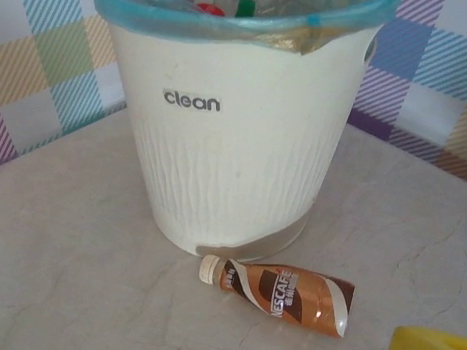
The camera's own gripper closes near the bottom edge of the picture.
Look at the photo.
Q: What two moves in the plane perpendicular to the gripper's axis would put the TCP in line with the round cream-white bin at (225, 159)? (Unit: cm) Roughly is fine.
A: right: 3 cm / down: 5 cm
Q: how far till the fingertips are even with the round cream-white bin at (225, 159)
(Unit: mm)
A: 268 mm
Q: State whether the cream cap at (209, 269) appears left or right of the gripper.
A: right
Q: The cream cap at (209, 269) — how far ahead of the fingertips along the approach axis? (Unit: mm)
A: 297 mm
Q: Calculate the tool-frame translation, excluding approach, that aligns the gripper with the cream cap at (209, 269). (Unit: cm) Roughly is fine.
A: right: 2 cm / down: 19 cm
